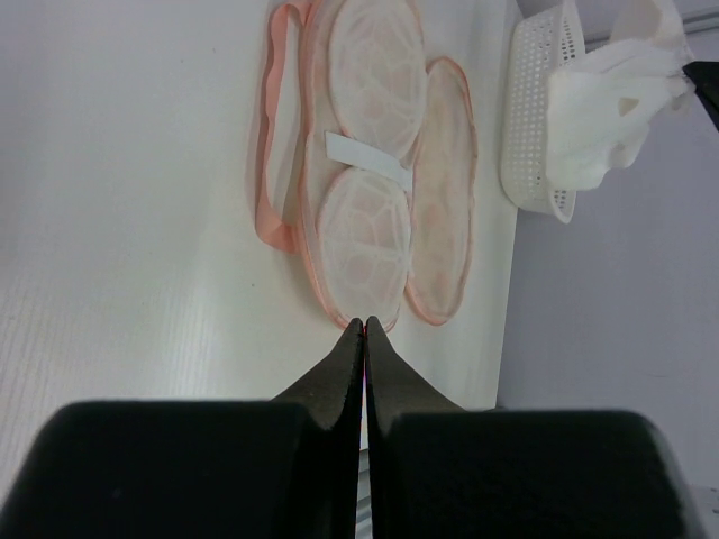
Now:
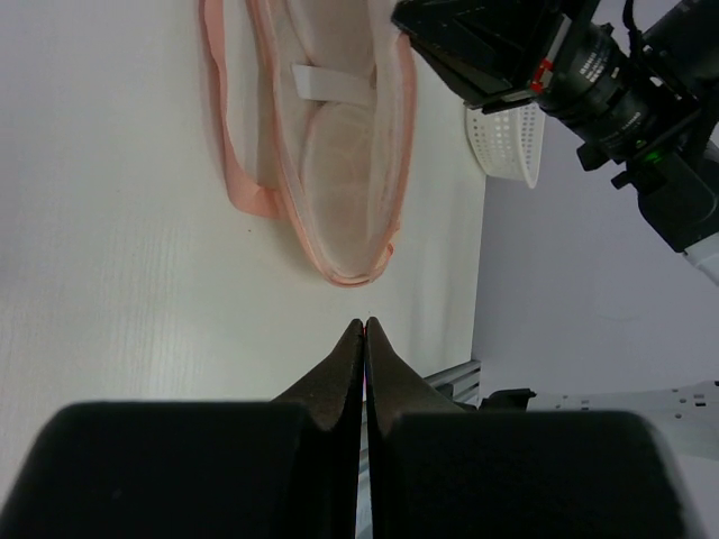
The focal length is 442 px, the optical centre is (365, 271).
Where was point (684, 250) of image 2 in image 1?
moved
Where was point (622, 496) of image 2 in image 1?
on the gripper
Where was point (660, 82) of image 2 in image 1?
moved
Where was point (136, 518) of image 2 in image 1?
on the gripper
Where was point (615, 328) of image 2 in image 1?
[651, 384]
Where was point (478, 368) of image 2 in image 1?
hidden
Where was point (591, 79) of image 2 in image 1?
moved
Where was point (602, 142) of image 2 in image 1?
moved
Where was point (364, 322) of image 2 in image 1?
on the gripper
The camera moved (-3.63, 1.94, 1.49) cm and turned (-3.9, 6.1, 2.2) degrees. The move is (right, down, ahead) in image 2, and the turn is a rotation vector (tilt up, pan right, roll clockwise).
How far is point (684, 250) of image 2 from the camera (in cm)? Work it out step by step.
In image 1: it moved, so can't triangulate
Estimated depth ≈ 31.7 cm
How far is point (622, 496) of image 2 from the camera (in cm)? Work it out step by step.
In image 1: it moves with the camera, so can't triangulate
Estimated depth ≈ 3.0 cm
